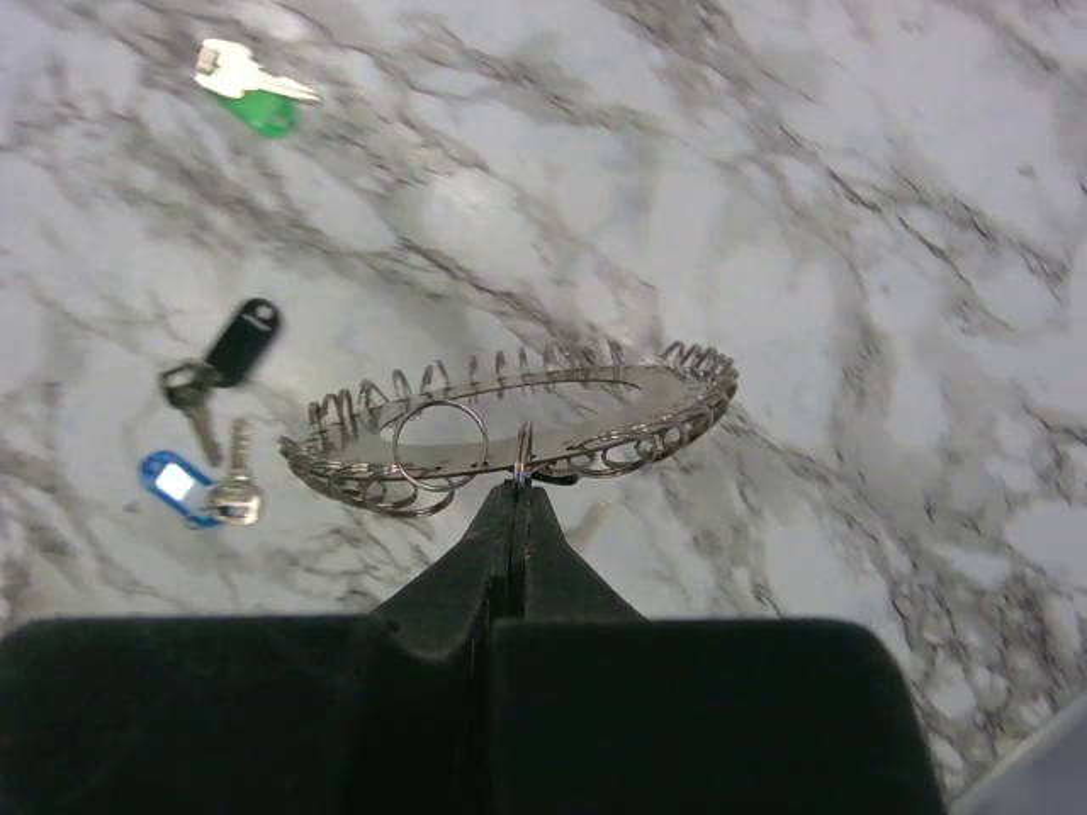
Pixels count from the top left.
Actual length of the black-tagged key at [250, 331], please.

0.044 m

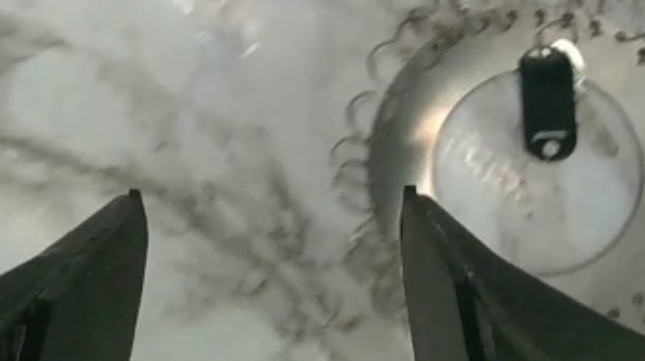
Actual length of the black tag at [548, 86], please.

0.046 m

